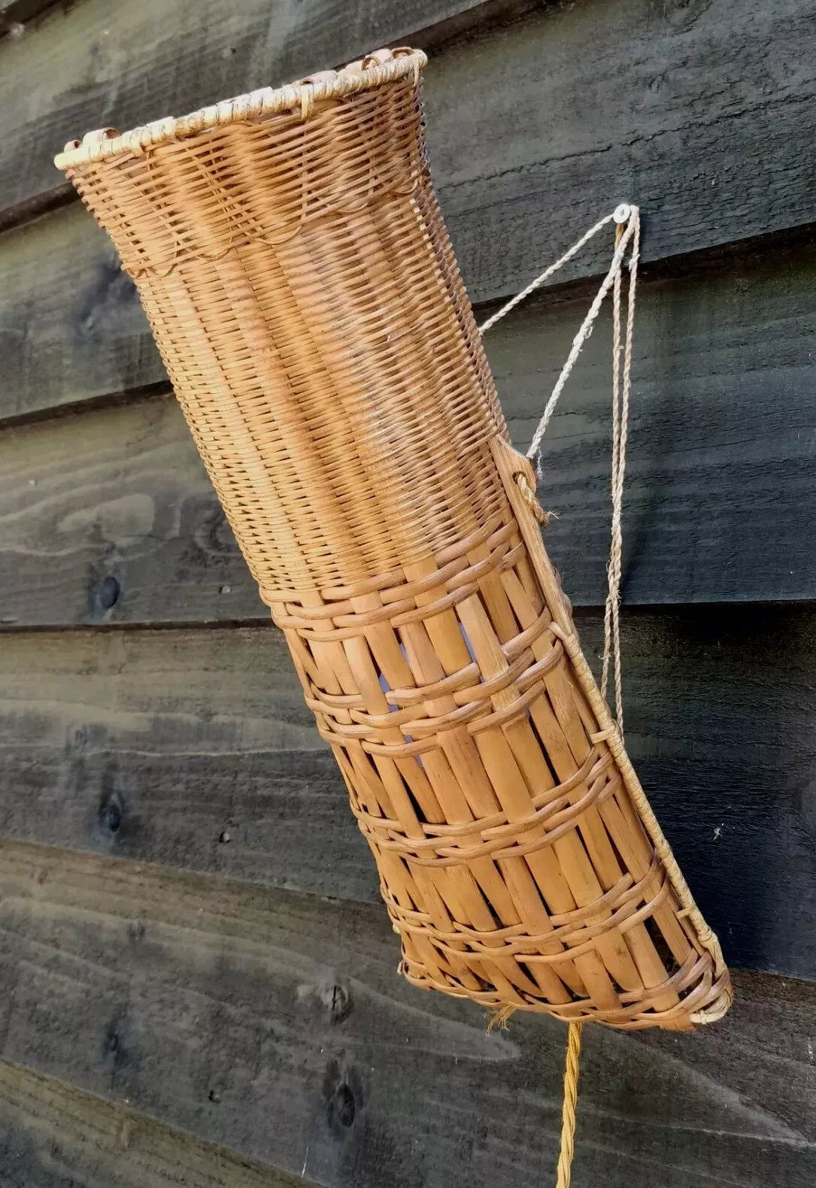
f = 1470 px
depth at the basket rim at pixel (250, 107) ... 0.677 m
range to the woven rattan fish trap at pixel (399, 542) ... 0.757 m
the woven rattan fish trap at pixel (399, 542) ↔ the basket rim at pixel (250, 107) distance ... 0.224 m
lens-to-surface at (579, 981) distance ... 0.821 m
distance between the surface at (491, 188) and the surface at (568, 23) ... 0.125 m
